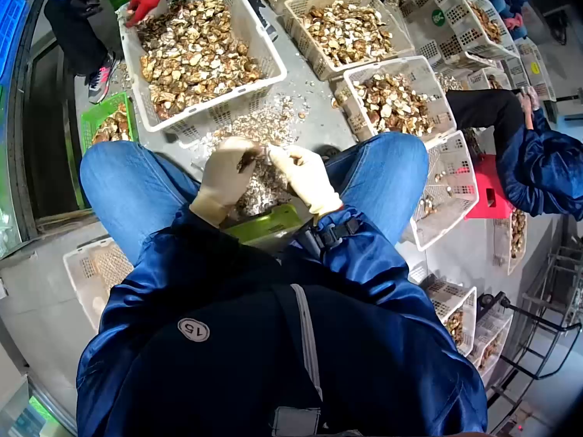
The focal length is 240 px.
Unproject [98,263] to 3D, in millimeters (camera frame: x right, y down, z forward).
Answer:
(-749, 194, 696)

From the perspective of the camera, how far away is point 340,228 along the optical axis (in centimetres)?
37.6

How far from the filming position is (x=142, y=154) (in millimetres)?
356

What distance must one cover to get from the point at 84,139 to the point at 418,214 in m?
1.381

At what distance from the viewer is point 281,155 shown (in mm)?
387

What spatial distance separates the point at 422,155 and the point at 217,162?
359mm

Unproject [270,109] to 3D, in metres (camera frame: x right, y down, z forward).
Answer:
(-0.069, -0.386, 0.777)

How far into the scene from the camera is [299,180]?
38.2cm

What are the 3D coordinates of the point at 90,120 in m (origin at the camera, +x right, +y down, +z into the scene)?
(-0.705, -0.343, 0.560)

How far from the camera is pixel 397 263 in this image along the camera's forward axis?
1.198ft

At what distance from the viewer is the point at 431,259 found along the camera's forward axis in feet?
3.583

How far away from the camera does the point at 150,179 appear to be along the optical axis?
1.155ft

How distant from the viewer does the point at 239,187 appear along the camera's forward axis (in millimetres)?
370

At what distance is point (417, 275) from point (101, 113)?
1.513m

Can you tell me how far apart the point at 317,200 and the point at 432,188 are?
86.1 centimetres

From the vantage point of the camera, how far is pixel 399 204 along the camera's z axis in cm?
39.4

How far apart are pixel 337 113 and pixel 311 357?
84.9cm

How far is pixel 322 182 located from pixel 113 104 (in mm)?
806

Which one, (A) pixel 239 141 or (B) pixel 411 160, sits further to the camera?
(B) pixel 411 160
